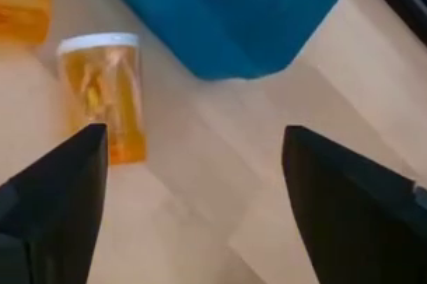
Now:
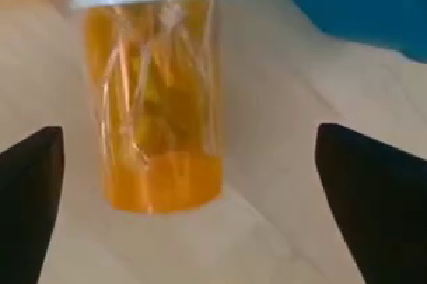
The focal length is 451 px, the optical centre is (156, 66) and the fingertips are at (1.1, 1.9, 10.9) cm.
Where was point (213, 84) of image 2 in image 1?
[140, 95]
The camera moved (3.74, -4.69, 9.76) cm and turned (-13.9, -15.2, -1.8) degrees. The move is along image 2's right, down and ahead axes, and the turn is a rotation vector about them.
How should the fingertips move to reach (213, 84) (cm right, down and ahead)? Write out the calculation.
In image 1: (140, 95)
Lens distortion: small
Corrected for the turn = (140, 95) rotated by (13.9, 15.2, 1.8) degrees = (264, -15)
Shift in y = -15 - 84 = -99 px
Pixels from centre = -15 - 66 = -81 px
Depth = (focal length * move down - pixels from centre * move ahead) / shift = (451 * (-4.69) - (-81) * 9.76) / (-99) = (-2115.19 - (-790.56)) / (-99) = -1324.63 / (-99) = 13.4 cm
Right of the camera = (x - centre x) * depth / focal length = (213 - 156) * 13.4 / 451 = 1.7 cm
Down from the camera = (y - centre y) * depth / focal length = (84 - 66) * 13.4 / 451 = 0.5 cm
Offset = (right, down, depth) - fingertips = (1.7, 0.5, 13.4) - (1.1, 1.9, 10.9) = (0.6, -1.4, 2.5) cm
Is that point where the fingertips would close? no
